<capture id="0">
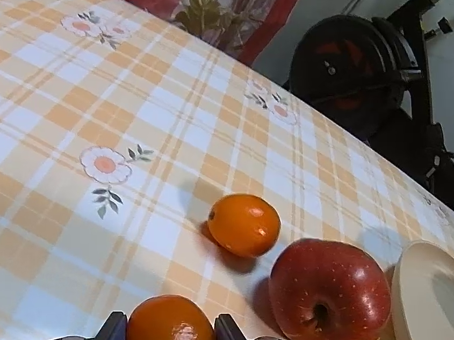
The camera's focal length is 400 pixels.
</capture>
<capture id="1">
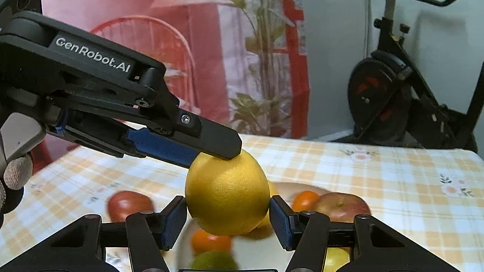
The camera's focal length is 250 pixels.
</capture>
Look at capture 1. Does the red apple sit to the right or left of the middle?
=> Right.
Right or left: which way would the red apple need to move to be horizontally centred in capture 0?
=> Left.
